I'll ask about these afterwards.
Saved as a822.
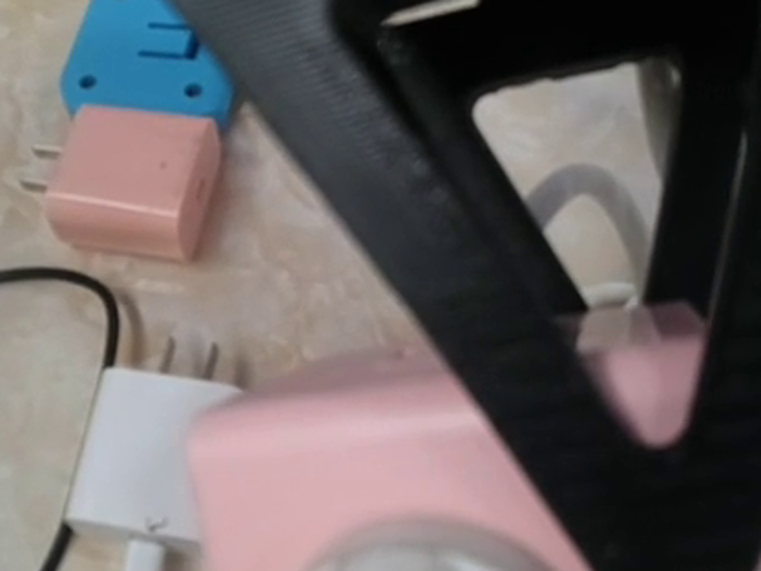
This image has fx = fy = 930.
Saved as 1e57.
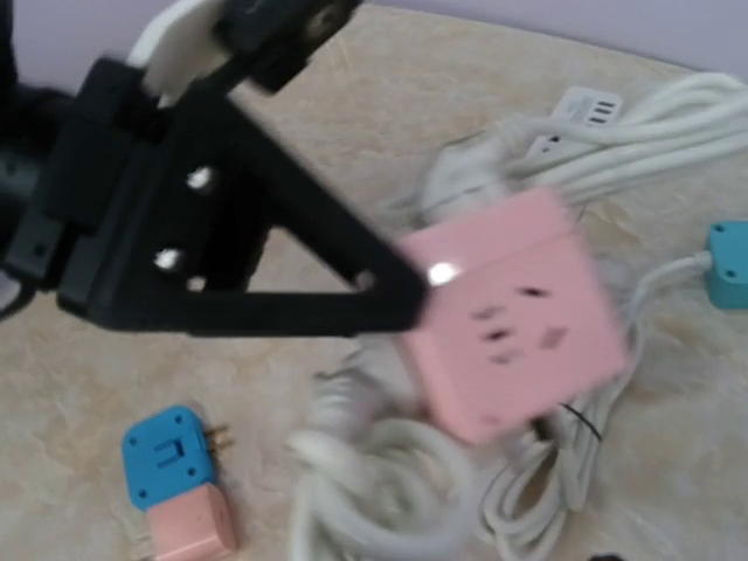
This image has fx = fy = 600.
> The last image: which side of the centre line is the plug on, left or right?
Right
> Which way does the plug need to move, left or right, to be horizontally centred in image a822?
Right
